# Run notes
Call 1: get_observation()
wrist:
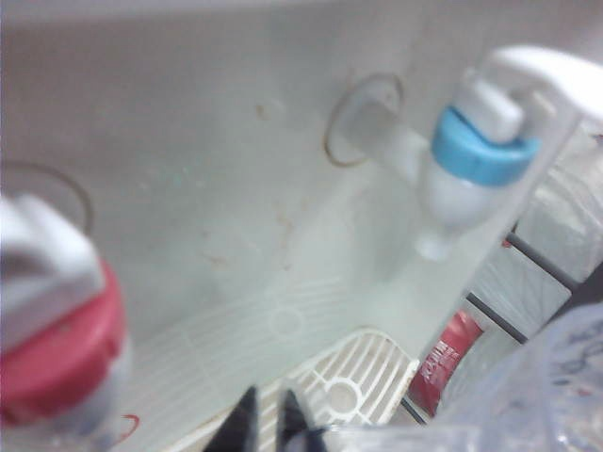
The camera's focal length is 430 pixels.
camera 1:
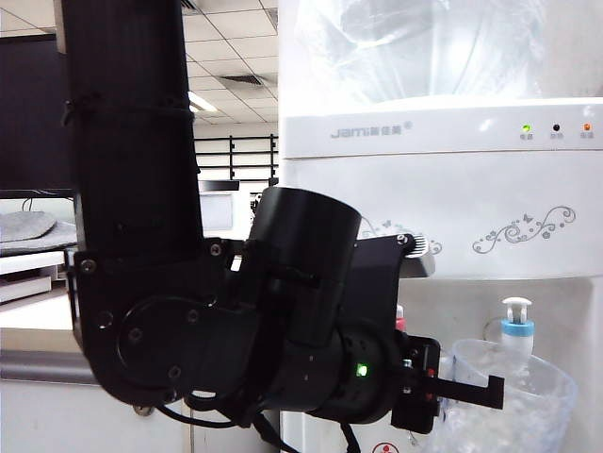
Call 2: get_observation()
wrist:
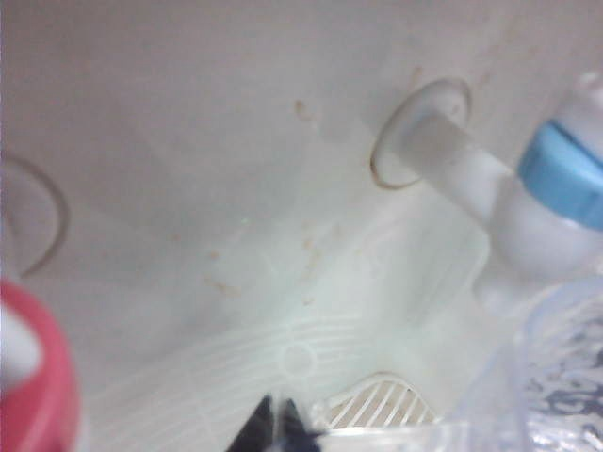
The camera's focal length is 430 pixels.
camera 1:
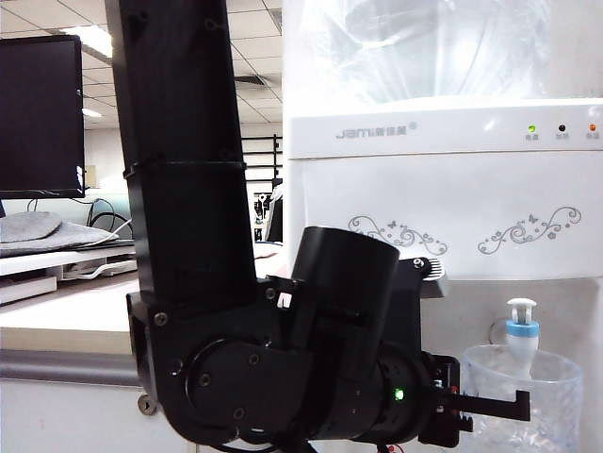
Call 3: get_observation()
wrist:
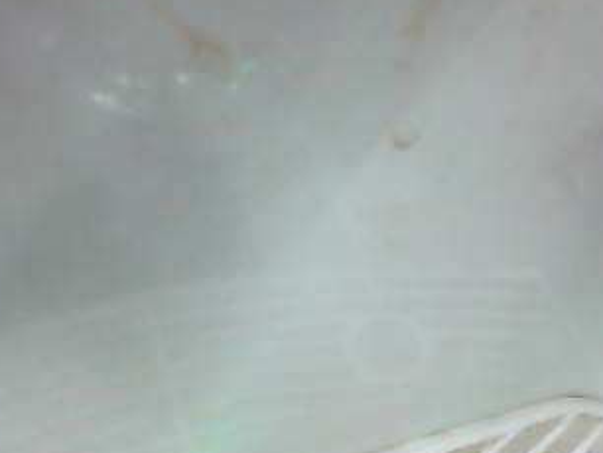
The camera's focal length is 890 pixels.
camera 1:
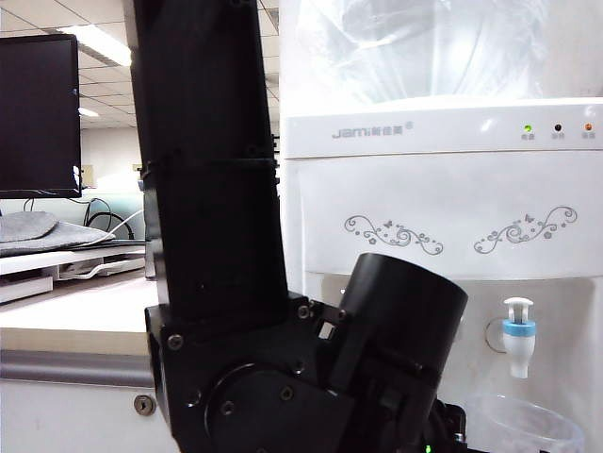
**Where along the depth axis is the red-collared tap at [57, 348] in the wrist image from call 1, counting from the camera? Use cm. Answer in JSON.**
{"estimate_cm": 5.5}

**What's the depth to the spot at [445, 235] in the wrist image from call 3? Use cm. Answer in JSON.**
{"estimate_cm": 15.0}

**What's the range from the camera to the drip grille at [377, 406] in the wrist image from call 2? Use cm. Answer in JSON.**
{"estimate_cm": 21.9}

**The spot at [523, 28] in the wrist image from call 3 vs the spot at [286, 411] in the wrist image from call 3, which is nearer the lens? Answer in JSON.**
{"estimate": "spot at [523, 28] in the wrist image from call 3"}

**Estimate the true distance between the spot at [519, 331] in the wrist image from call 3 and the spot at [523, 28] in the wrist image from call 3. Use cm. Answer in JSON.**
{"estimate_cm": 8.2}

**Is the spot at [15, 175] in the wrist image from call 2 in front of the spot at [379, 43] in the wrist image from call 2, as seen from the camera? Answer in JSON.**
{"estimate": true}

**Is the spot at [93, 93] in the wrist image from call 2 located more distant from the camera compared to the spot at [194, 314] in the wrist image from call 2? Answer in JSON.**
{"estimate": false}

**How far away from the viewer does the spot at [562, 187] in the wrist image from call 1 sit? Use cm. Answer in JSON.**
{"estimate_cm": 41.5}

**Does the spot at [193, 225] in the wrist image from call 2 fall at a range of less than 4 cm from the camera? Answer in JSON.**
{"estimate": false}

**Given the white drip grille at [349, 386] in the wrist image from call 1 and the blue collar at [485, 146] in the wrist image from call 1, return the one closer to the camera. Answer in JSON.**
{"estimate": "blue collar"}

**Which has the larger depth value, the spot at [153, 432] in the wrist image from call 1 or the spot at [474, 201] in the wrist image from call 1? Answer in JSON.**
{"estimate": "spot at [153, 432] in the wrist image from call 1"}

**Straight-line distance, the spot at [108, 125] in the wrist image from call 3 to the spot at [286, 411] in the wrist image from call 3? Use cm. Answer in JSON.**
{"estimate_cm": 8.8}

